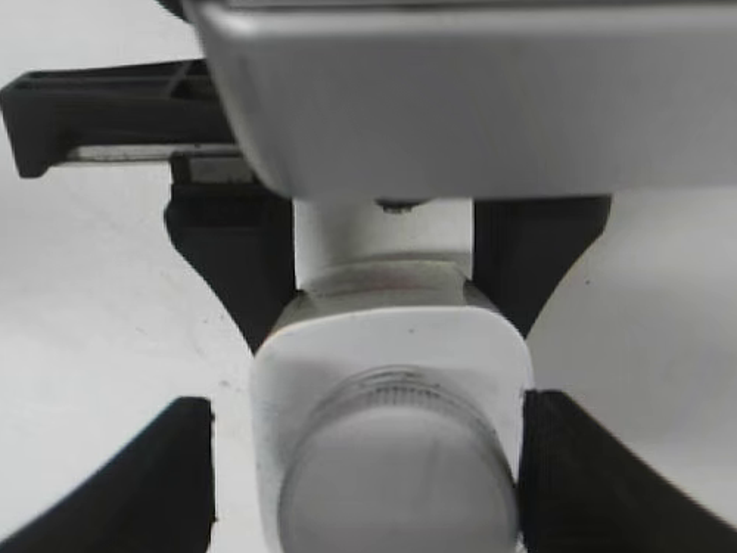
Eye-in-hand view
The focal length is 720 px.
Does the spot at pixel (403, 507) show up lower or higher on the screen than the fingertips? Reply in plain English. The spot at pixel (403, 507) is lower in the picture.
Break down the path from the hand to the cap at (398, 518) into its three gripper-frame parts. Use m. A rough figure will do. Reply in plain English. Travel 0.00 m to the right, 0.01 m down and 0.01 m back.
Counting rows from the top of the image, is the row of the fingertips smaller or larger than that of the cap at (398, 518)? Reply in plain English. The row number is smaller for the fingertips.
